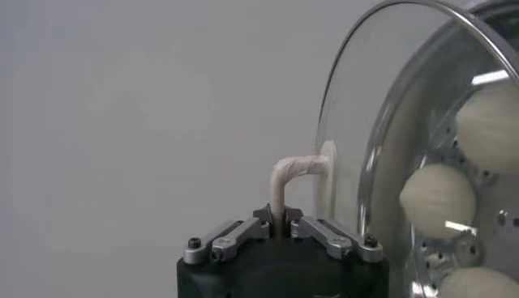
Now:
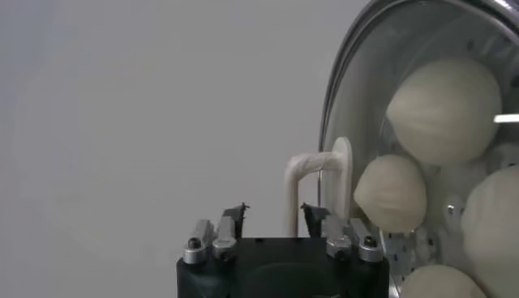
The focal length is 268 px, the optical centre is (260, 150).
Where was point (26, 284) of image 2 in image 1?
[58, 239]
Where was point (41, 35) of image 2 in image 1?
[116, 14]
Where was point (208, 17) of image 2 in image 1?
[268, 19]
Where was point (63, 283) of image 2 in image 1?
[91, 244]
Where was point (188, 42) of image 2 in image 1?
[247, 39]
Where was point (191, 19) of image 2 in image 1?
[253, 18]
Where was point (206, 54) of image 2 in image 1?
[261, 53]
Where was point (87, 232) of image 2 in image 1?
[121, 200]
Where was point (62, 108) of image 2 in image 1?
[121, 81]
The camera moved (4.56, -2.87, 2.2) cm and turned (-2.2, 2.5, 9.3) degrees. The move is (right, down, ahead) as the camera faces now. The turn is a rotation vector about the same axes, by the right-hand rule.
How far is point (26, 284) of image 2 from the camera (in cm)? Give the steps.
Same point in image 1: (58, 239)
Lens distortion: small
With the camera's turn undone = (58, 239) rotated by (2.2, -2.5, -9.3) degrees = (59, 263)
Parallax in x = 59 - 26 = 33 px
Pixels from centre = 59 - 260 = -201 px
Depth = (focal length * move right - pixels from centre * move ahead) / parallax = (268 * 4.56 - (-201) * 2.2) / 33 = (1222.08 - (-442.2)) / 33 = 1664.28 / 33 = 50.4 cm
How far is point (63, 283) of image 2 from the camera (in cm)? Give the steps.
Same point in image 1: (91, 244)
Lens distortion: small
With the camera's turn undone = (91, 244) rotated by (2.2, -2.5, -9.3) degrees = (94, 262)
Parallax in x = 94 - 63 = 31 px
Pixels from centre = 94 - 260 = -166 px
Depth = (focal length * move right - pixels from centre * move ahead) / parallax = (268 * 4.56 - (-166) * 2.2) / 31 = (1222.08 - (-365.2)) / 31 = 1587.28 / 31 = 51.2 cm
